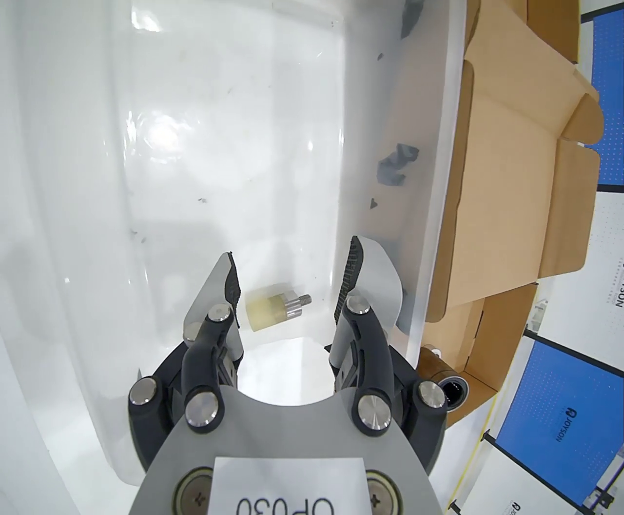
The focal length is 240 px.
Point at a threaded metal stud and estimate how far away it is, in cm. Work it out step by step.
Position in the image: (273, 309)
Edges: (246, 314), (306, 294)
Size in pixels = √((306 − 246)² + (314 − 294)²) = 63 px
Actual size ≈ 5.7 cm
Distance from the camera = focal length × actual size ÷ size in pixels = 240 × 5.7 ÷ 63 = 21.7 cm
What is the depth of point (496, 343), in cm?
39.0
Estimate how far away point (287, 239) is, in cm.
21.6
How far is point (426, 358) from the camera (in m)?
0.315
